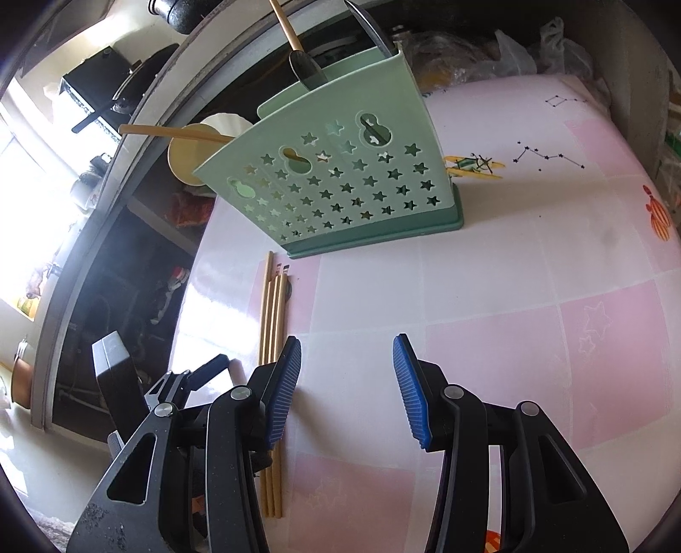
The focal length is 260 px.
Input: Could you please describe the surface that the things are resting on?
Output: They are resting on a pink and white checked covering with small printed pictures and star patterns.
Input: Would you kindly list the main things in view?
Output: In view are a light green utensil holder with utensils in it, wooden chopsticks, clear plastic bags and a black gripper with blue pads.
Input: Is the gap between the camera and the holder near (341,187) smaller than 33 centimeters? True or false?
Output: True
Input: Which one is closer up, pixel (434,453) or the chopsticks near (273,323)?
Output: Pixel (434,453)
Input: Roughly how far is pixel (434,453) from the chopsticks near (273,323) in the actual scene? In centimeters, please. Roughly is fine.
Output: 18 centimeters
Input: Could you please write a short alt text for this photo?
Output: A gripper with two blue-padded fingers reaches over a table holding a green utensil holder and a bundle of wooden chopsticks.
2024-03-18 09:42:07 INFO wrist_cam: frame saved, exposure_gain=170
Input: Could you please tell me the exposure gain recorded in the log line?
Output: The exposure gain is 170.
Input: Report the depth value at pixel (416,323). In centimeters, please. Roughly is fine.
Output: 18 centimeters
